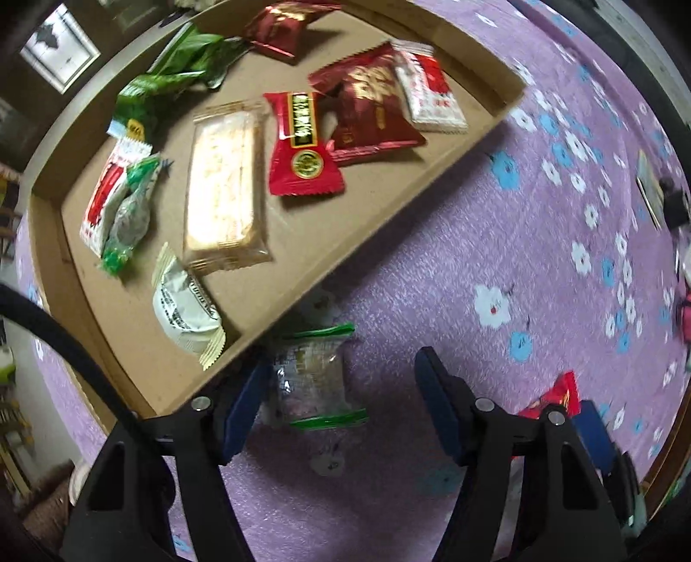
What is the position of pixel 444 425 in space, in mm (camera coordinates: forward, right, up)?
(76, 34, -47)

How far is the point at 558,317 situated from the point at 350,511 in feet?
0.553

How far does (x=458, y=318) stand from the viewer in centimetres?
12.1

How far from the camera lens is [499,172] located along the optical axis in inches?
5.06

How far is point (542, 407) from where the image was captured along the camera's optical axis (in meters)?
0.116

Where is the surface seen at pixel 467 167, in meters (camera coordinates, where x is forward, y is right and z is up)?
(0.127, 0.070, 0.066)

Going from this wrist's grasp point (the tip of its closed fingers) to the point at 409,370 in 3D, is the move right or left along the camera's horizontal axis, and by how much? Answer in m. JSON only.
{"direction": "right", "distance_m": 0.032}

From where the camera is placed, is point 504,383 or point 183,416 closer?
point 183,416

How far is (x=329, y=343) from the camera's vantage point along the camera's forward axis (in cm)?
11.7

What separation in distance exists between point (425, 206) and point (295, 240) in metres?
0.066

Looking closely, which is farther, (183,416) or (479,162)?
(479,162)

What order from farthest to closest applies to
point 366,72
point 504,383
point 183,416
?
point 504,383 > point 366,72 > point 183,416

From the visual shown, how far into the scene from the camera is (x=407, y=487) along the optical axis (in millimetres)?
113

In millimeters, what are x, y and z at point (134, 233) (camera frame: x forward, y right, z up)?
(105, -109, 27)

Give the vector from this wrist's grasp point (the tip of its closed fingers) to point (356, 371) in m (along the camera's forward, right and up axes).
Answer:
(-0.013, 0.007, -0.004)

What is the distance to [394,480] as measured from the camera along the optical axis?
113 mm

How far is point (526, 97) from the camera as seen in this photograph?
0.436ft

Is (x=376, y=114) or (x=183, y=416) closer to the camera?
(x=183, y=416)

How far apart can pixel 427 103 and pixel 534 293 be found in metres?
0.120

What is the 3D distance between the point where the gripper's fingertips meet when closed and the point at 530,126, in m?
0.206

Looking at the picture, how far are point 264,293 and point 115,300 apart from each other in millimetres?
93

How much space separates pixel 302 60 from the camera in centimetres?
12.3

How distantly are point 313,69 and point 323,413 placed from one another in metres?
0.191

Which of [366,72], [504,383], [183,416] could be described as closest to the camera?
[183,416]

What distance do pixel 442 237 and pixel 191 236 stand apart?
11.8 cm

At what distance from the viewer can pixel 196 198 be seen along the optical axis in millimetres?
104

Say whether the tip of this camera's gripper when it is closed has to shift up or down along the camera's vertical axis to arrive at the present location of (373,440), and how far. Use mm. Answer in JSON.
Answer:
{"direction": "down", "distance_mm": 42}
